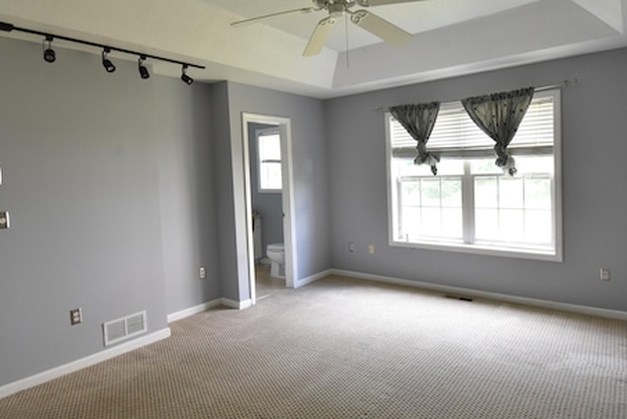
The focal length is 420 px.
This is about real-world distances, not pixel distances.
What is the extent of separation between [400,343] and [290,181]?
94.9 inches

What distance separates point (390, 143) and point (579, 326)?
2720mm

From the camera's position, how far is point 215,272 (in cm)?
474

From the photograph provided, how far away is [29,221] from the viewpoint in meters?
3.10

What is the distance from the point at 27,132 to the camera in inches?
120

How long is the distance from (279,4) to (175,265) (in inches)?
105

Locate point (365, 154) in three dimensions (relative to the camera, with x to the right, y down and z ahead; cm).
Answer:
(67, -70, 529)

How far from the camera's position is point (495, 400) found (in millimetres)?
2616

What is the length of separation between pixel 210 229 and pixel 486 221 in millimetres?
2996

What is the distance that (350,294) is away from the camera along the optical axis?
4.88 meters

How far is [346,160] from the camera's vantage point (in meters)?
5.49

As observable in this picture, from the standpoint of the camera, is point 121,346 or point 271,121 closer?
point 121,346

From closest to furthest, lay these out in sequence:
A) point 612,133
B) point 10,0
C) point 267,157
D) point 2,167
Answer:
point 10,0
point 2,167
point 612,133
point 267,157

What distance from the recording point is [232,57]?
3.73 meters

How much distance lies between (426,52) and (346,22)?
902mm

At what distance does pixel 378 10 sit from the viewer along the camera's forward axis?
3427 mm

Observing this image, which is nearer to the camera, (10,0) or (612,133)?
(10,0)

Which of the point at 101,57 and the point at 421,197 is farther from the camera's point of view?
the point at 421,197

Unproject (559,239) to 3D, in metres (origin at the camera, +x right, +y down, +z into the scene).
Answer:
(2.38, 0.29, 3.94)

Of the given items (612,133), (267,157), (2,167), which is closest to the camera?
(2,167)

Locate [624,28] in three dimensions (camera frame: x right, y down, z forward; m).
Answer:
(2.32, -1.35, 2.94)

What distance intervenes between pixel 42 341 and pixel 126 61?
2246 millimetres

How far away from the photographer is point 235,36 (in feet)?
12.0
